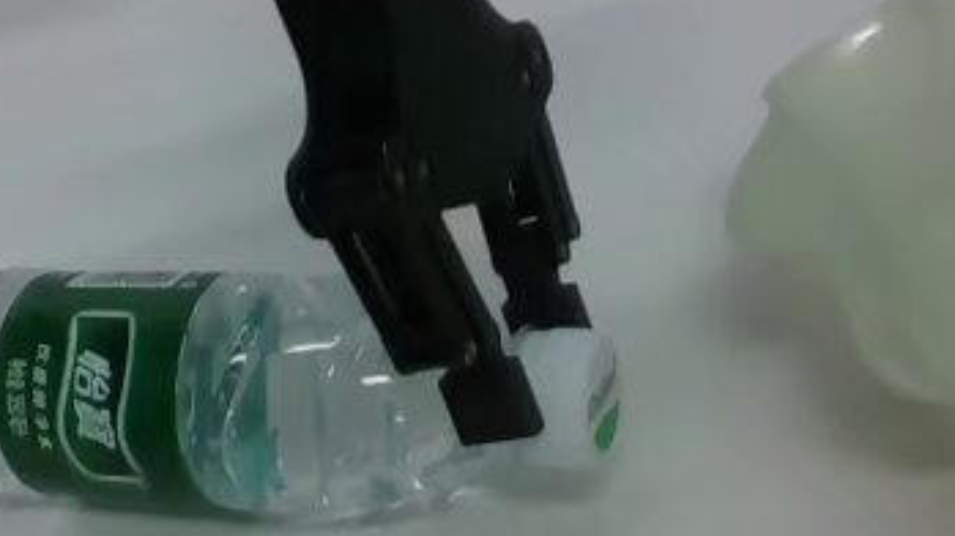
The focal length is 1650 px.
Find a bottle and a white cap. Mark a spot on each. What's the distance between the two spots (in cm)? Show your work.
Bottle: pixel (195, 392), depth ~ 39.9 cm
White cap: pixel (573, 365), depth ~ 37.9 cm
Gap in the image plane ~ 8.9 cm
Depth gap = 39.9 - 37.9 = 2.0 cm
Straight-line distance = sqrt(gap in the image plane**2 + depth gap**2) = sqrt(8.9**2 + 2.0**2) = 9.1 cm
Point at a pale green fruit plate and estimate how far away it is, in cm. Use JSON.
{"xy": [918, 159], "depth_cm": 46.7}
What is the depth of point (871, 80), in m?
0.464
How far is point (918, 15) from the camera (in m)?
0.472
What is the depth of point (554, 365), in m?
0.380
